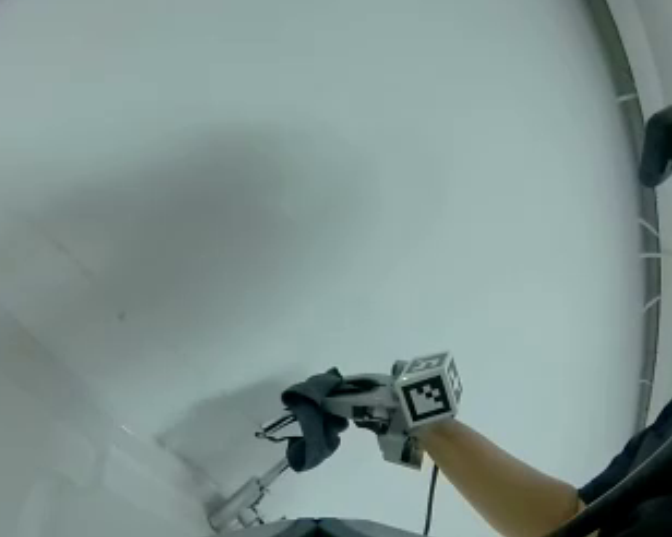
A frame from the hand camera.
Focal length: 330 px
Query: How far away does the point at (297, 136) sit from the point where this was shot? Report lengths in m.
Result: 0.526
Query: What's the camera's distance to the point at (302, 173)? Report lengths in m.
Result: 0.531
Query: Tell me the distance between the camera and the point at (132, 490). Report lengths in m.
Result: 0.338
Query: Distance of the point at (564, 241) from the lens? Report lengths in m.
Result: 0.944
Query: Distance of the point at (153, 418) from the lens? Report lengths in m.
Result: 0.425
Query: What depth would a depth sensor at the camera report for the point at (293, 372)? Report lengths in m.
Result: 0.537
Query: How far back from the lens is the point at (265, 476)? Report lengths in m.
Result: 0.453
Query: How distant is the point at (297, 136) from the point at (302, 173)? Report lengths in m.
Result: 0.059
